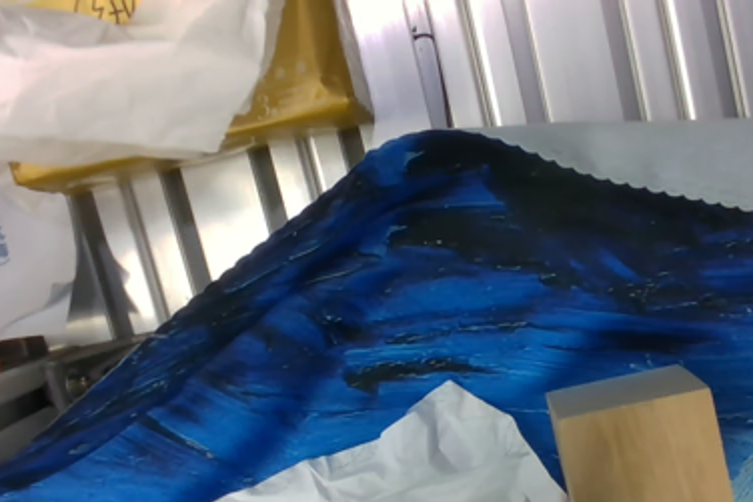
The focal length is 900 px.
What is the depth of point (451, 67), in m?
0.38
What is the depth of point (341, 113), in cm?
34.8
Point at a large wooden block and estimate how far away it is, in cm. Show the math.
Pixel: (633, 421)
Edge pixels: (567, 481), (721, 448)
Size in the image = √((721 - 567)² + (481 - 448)²) = 157 px
Physical size ≈ 5.9 cm
Depth = focal length · physical size / size in the image = 900 · 5.9 / 157 = 33.8 cm
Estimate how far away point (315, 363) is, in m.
0.40
